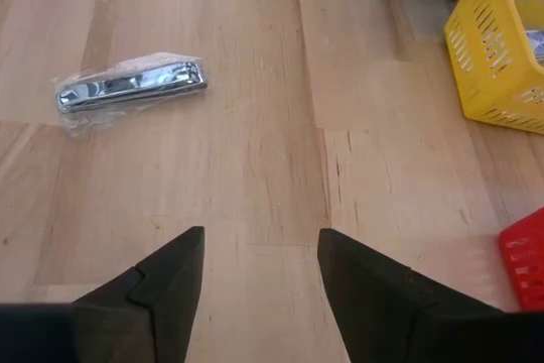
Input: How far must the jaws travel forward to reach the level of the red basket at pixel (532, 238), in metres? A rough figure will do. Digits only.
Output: 0.05
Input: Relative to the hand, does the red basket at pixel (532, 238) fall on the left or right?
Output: right
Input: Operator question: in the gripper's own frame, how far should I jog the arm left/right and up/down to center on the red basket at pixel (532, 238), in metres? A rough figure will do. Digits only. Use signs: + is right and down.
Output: (0.14, 0.03)
